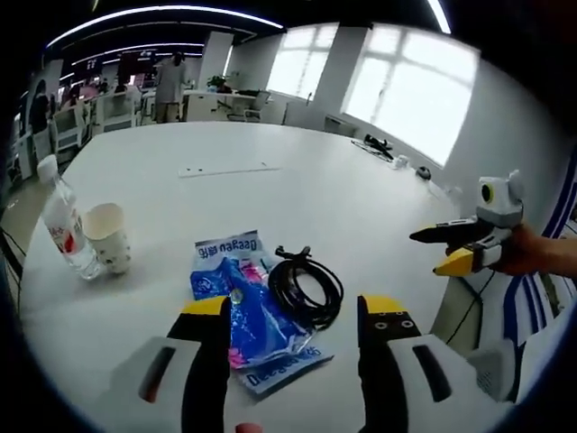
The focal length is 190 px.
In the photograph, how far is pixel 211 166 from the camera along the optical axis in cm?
46.8

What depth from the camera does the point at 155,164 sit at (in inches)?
15.94

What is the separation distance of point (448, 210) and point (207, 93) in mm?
3344

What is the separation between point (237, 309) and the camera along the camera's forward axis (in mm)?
187

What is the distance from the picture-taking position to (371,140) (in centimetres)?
155.0

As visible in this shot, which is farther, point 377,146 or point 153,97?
point 153,97

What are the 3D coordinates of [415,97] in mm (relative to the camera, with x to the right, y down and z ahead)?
(1540, -1485, 1723)

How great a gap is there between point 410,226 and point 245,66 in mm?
6183

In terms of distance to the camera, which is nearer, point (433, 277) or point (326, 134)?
point (433, 277)

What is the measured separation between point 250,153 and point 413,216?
61.9cm

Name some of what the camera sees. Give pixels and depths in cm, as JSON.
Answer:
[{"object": "white table", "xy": [298, 179], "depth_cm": 53.9}]

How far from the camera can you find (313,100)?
115.15 inches

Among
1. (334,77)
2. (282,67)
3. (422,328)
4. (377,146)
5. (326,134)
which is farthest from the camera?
(282,67)

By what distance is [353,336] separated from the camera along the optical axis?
21.3 cm

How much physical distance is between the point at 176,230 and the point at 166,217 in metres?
0.041

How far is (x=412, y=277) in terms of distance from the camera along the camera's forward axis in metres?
0.339

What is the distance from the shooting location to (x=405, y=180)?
98.6 cm

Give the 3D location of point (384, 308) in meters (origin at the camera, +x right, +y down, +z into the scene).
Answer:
(0.049, 0.051, 0.086)
